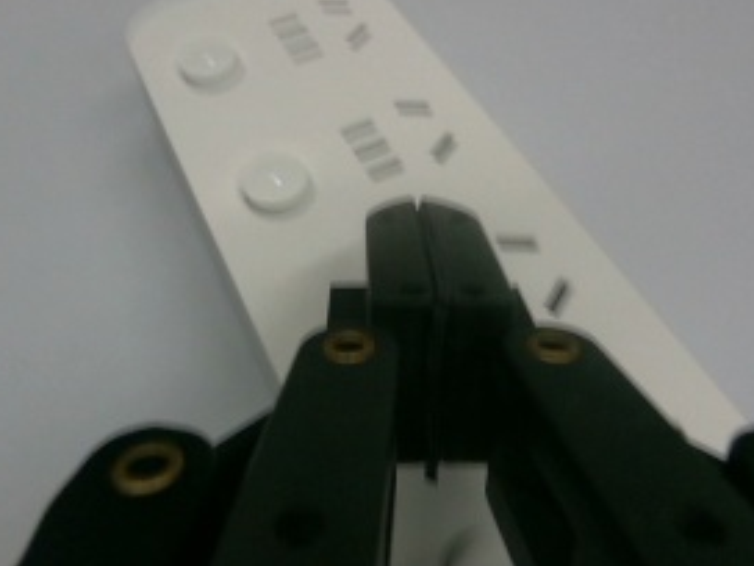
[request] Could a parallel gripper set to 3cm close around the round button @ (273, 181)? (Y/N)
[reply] Y
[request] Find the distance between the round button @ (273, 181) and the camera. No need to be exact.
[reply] Looking through the camera, the round button @ (273, 181) is about 13cm away.
